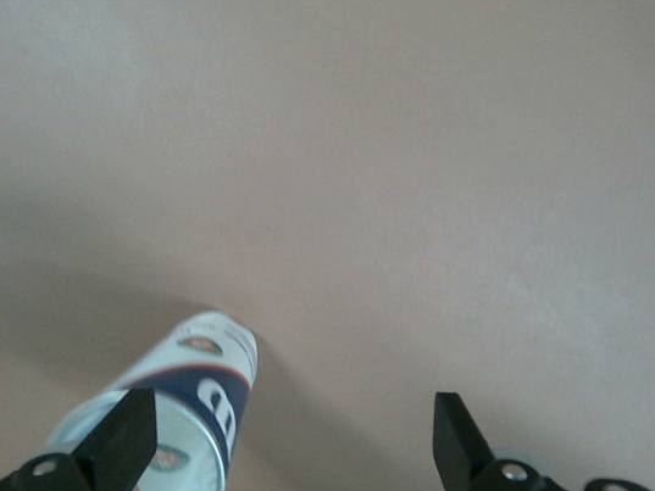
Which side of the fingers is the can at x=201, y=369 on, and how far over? 0.06m to the left
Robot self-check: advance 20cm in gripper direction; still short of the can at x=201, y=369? Nope
